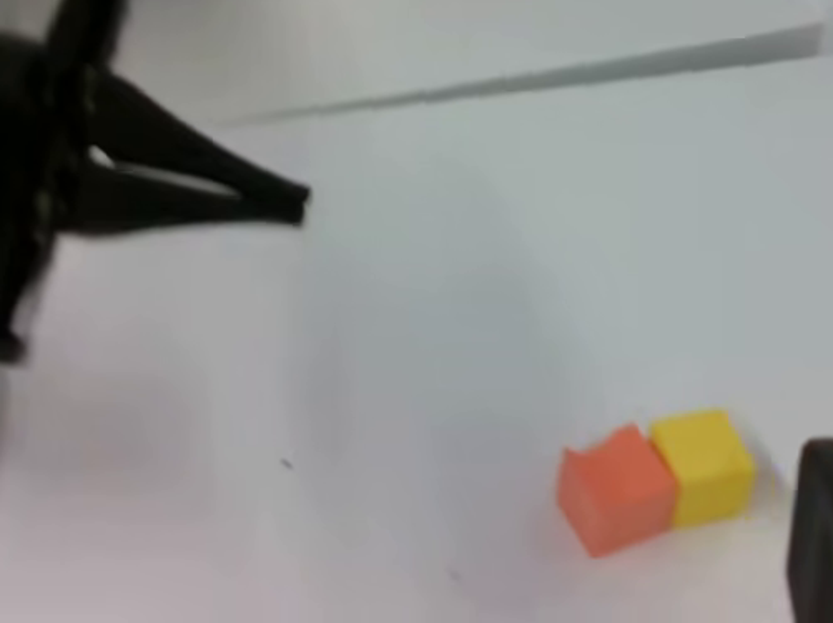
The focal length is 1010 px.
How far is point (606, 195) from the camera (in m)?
0.638
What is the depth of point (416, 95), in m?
0.737
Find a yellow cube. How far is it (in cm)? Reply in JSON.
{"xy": [700, 447], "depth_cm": 42.8}
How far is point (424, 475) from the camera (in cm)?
45.5
